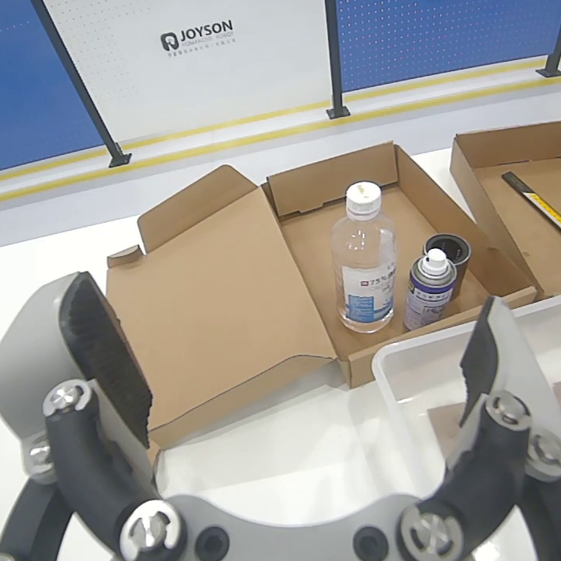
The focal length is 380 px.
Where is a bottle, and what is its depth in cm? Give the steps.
Position in the image: (363, 267)
Endpoints: (333, 260), (397, 254)
Apparent span = √((397 - 333)² + (260 - 254)²) = 64 px
Physical span ≈ 6.2 cm
Depth = focal length × physical span / apparent span = 380 × 6.2 / 64 = 36.8 cm
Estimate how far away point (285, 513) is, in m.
0.34
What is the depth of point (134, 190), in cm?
218.3
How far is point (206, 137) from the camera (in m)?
2.44
